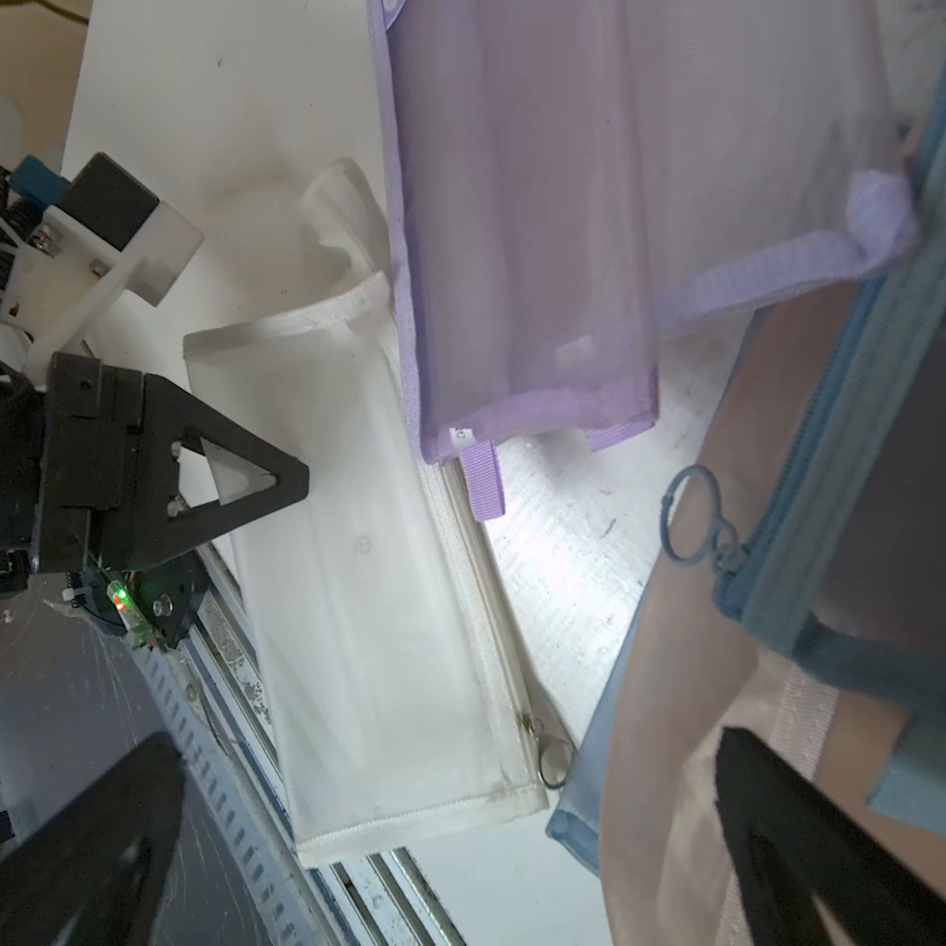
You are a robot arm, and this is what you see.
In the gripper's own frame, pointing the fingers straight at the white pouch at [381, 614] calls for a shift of 1in left and 3in down.
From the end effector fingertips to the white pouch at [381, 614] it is 5in.
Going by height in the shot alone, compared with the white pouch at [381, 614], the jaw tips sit lower.
